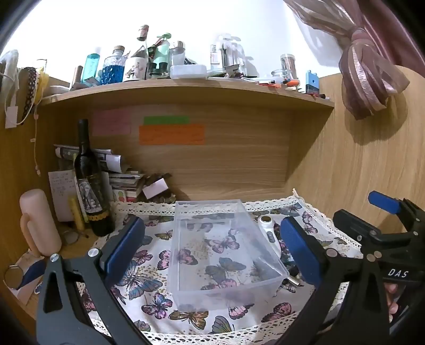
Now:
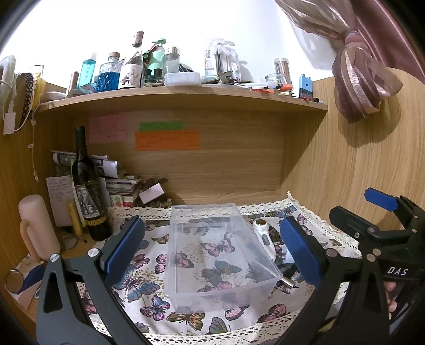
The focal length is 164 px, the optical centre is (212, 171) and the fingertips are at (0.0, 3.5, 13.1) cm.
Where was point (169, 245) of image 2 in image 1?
[172, 241]
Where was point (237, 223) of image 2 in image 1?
[241, 219]
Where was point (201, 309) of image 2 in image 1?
[204, 307]
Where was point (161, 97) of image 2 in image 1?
[166, 90]
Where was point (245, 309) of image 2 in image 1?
[249, 308]
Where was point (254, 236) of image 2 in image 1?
[259, 233]
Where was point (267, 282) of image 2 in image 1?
[271, 280]
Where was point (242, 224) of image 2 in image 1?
[247, 220]
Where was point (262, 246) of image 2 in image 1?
[268, 243]
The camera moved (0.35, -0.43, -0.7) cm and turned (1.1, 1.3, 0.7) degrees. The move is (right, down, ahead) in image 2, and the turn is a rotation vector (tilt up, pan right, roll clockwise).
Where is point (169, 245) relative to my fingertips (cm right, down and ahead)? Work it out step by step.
Same point in image 1: (172, 241)
Lens distortion: too large to triangulate
Depth by eye ≈ 25.4 cm
Right of the camera ≈ -7.4 cm
Down from the camera ≈ 12.7 cm
Offset = (right, down, depth) - fingertips = (-7.4, 12.7, 25.4) - (0.0, 3.5, 13.1) = (-7.4, 9.2, 12.3) cm
Between the fingers? no
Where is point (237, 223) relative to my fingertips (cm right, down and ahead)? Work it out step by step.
Same point in image 1: (241, 219)
Lens distortion: small
Without the rotation = (241, 219) rotated by (-1.1, -1.3, -0.7) degrees = (238, 222)
Shift in x = 238 - 237 = 1 px, too small to triangulate
Depth by eye ≈ 37.0 cm
Right of the camera ≈ 5.8 cm
Down from the camera ≈ 12.1 cm
Offset = (right, down, depth) - fingertips = (5.8, 12.1, 37.0) - (0.0, 3.5, 13.1) = (5.8, 8.6, 23.9) cm
Between the fingers? no
